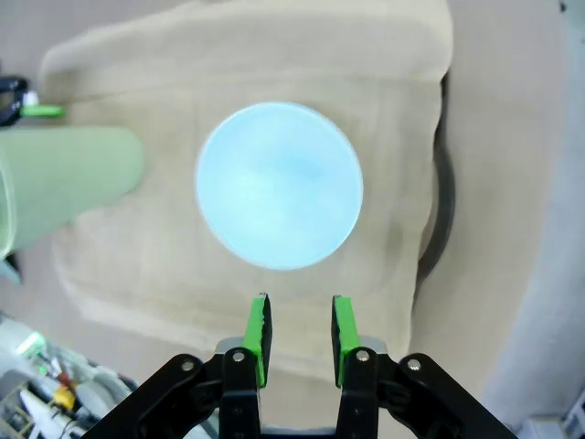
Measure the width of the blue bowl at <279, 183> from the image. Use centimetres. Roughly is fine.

11

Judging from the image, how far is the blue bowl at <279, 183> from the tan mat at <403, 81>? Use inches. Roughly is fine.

5

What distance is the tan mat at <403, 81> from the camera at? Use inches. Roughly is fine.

9

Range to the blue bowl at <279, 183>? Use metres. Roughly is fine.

0.22

